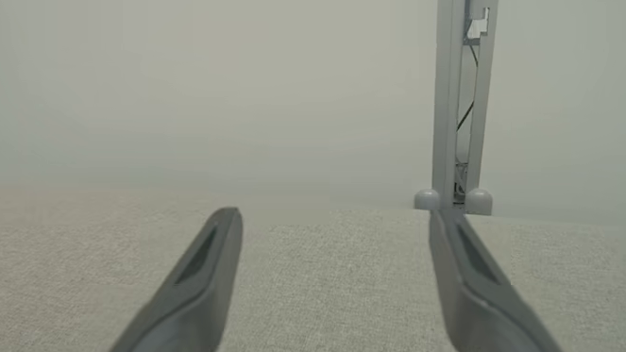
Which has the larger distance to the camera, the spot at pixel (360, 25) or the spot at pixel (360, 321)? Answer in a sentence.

The spot at pixel (360, 25) is more distant.

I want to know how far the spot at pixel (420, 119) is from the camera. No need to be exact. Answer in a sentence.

I'd estimate 681 mm.

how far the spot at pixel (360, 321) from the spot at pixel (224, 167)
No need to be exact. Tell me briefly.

Estimated: 555 mm.

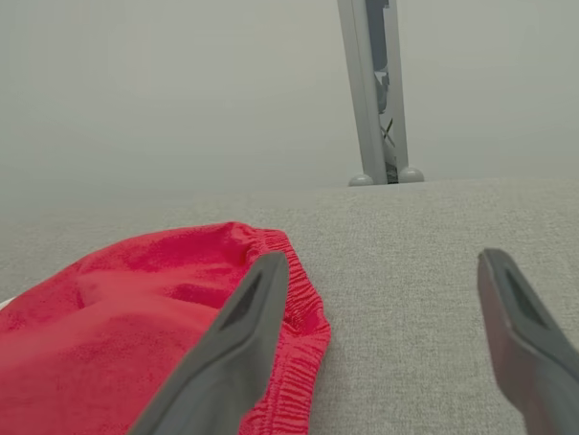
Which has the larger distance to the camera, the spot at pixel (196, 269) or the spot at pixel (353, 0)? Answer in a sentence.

The spot at pixel (353, 0) is more distant.

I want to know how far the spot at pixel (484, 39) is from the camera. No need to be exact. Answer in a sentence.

I'd estimate 594 mm.

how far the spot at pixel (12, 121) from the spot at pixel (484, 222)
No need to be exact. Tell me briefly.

Estimated: 742 mm.

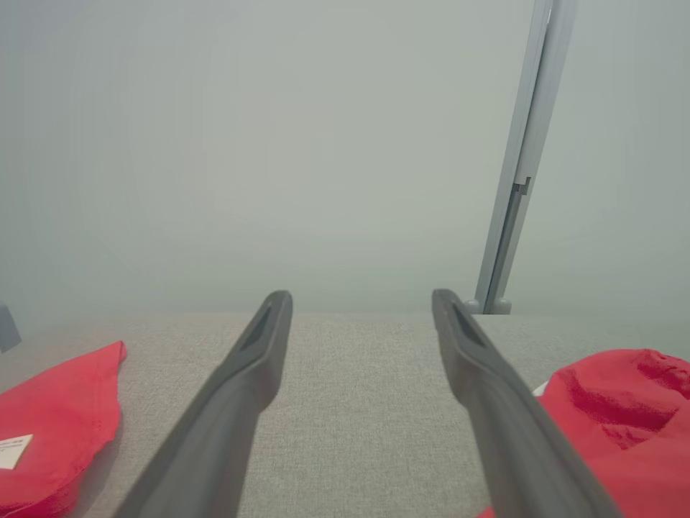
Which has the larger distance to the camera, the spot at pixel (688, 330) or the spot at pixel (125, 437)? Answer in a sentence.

The spot at pixel (688, 330) is more distant.

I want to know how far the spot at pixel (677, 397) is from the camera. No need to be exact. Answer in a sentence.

I'd estimate 243 mm.

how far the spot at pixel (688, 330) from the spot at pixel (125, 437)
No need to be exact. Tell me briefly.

Estimated: 649 mm.

